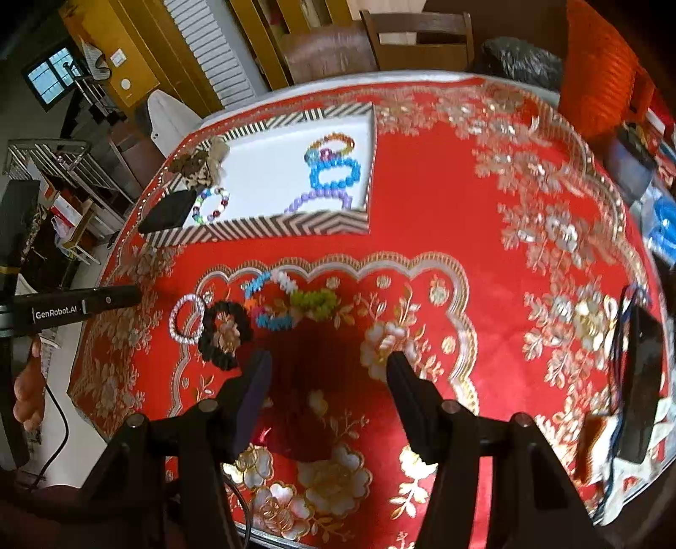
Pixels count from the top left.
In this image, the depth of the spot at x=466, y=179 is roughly 0.246 metres.
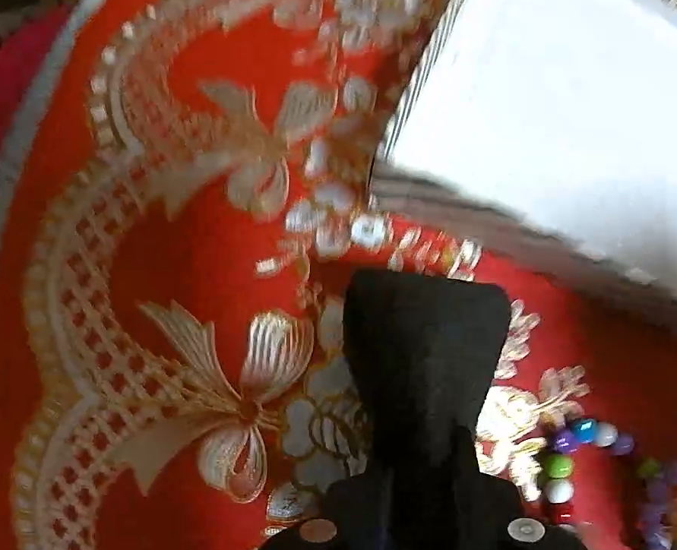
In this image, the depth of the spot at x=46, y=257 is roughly 0.175 metres.
